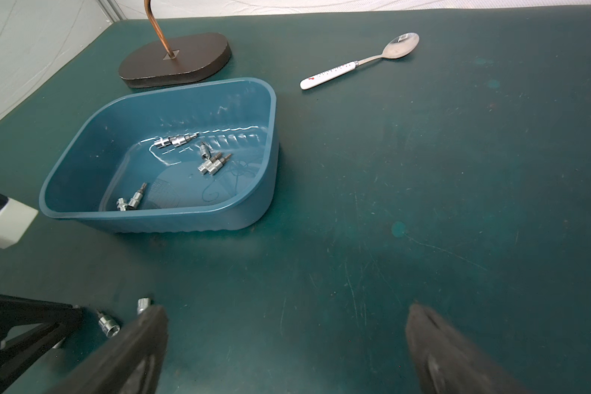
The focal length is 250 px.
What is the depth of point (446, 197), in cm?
24.9
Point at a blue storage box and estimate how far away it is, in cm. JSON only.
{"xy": [111, 159], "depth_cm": 34.0}
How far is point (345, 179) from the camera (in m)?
0.280
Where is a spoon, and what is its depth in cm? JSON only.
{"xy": [403, 44], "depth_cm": 38.0}
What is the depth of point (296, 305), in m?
0.220
